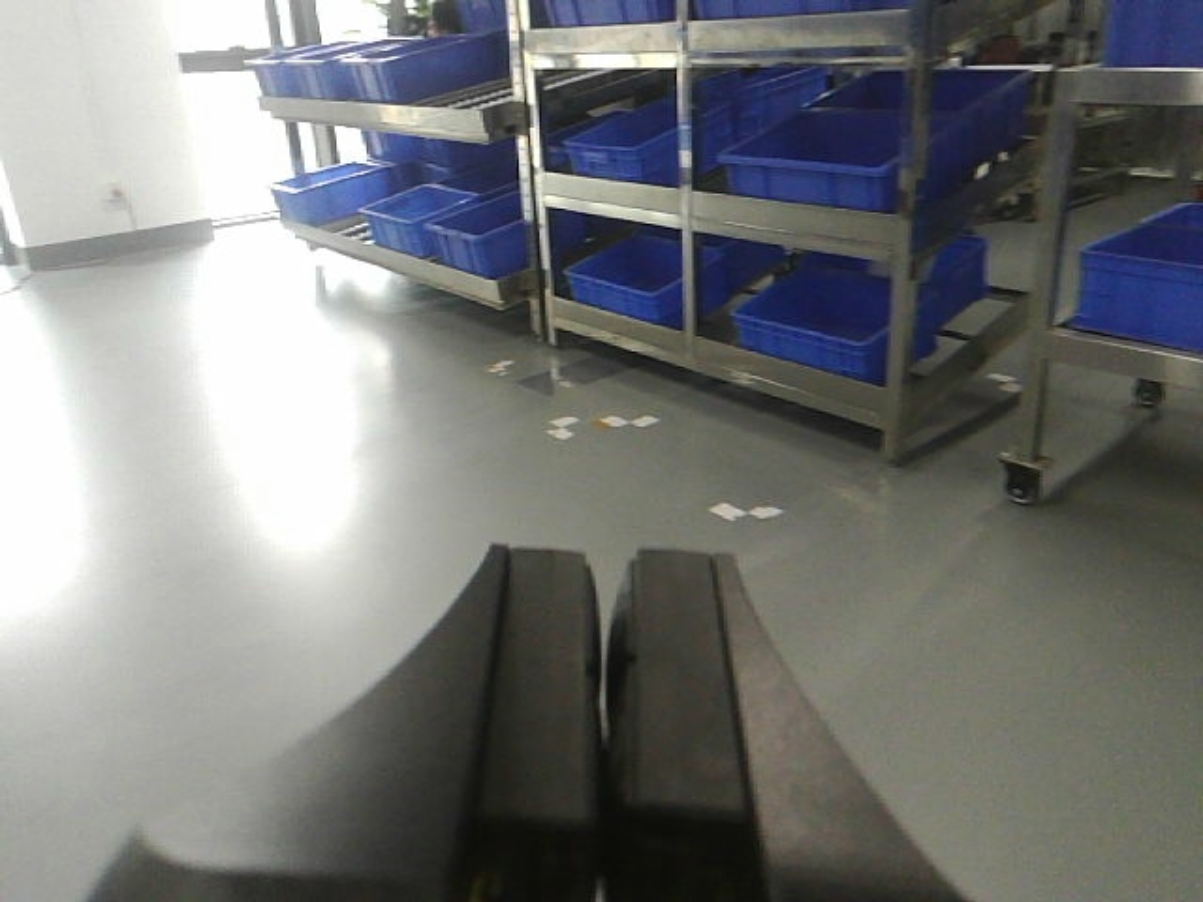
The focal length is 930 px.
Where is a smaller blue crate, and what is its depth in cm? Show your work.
Location: (399, 220)
Endpoints: (374, 242), (477, 199)
Apparent size = sqrt((477 - 374)^2 + (242 - 199)^2) = 112 px
True size ≈ 38.5 cm
Depth = focal length * true size / apparent size = 930 * 38.5 / 112 = 319.7 cm
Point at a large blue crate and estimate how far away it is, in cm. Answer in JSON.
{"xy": [1141, 273], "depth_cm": 173.6}
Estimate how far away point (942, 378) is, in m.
2.139
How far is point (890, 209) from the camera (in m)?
1.931
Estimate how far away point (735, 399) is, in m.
2.493
